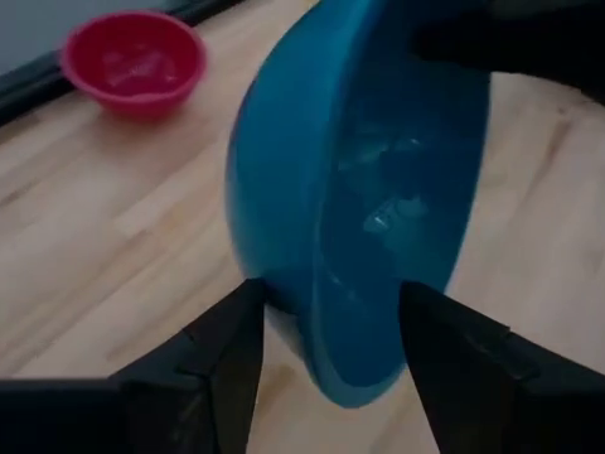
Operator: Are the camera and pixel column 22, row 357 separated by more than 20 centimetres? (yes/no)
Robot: yes
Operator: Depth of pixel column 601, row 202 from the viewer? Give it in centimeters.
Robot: 44.5
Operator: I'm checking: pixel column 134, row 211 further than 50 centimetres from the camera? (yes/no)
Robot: no
